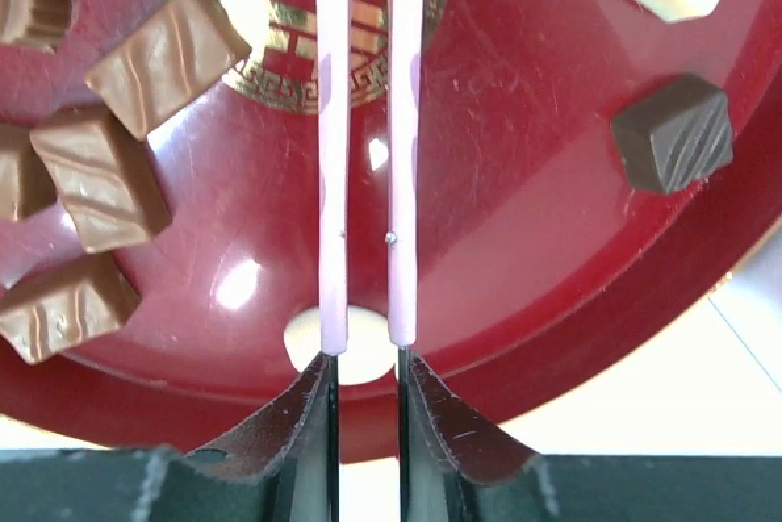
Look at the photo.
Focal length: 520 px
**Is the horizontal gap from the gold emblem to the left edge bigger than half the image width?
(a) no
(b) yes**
(a) no

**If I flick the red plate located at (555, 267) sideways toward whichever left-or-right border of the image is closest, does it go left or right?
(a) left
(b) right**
(b) right

